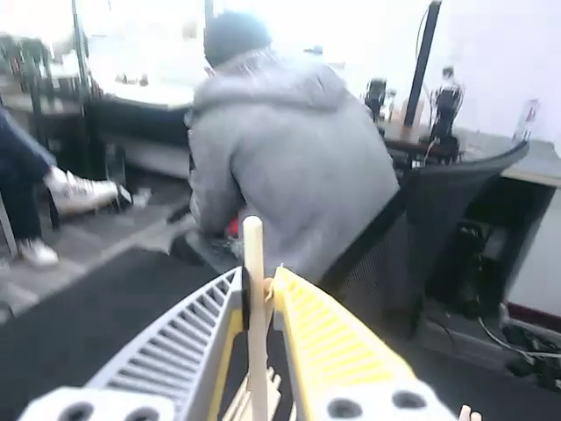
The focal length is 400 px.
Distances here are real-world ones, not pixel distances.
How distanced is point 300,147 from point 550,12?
1.454 metres

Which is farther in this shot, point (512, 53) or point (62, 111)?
point (62, 111)

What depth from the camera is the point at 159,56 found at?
2424 millimetres

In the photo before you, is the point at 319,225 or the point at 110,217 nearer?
the point at 319,225

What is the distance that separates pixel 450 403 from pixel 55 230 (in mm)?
2015

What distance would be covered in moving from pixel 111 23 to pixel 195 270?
2328 mm

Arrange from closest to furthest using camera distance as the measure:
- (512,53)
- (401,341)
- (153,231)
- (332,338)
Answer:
(332,338) < (401,341) < (512,53) < (153,231)

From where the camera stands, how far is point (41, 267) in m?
1.737

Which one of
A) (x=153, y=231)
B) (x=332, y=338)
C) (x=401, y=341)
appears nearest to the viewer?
(x=332, y=338)

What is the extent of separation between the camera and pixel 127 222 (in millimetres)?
2142

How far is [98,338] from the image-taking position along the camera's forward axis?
48.3 cm

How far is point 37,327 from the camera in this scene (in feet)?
1.602

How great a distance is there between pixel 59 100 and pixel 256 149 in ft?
6.606

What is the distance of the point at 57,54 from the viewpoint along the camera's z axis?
2256 millimetres

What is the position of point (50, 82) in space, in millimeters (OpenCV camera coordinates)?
(-1195, -664, 2166)

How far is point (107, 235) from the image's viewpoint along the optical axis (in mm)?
2015

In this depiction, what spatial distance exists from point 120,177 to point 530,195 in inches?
81.73

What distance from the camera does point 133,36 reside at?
2420 millimetres

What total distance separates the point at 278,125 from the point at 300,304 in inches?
21.37

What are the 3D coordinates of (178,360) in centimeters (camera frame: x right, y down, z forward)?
(-2.0, 3.4, 8.8)

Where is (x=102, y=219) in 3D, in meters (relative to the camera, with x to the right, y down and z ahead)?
(-0.904, 0.075, 2.139)

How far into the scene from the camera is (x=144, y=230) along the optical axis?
82.56 inches

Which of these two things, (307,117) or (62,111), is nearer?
(307,117)
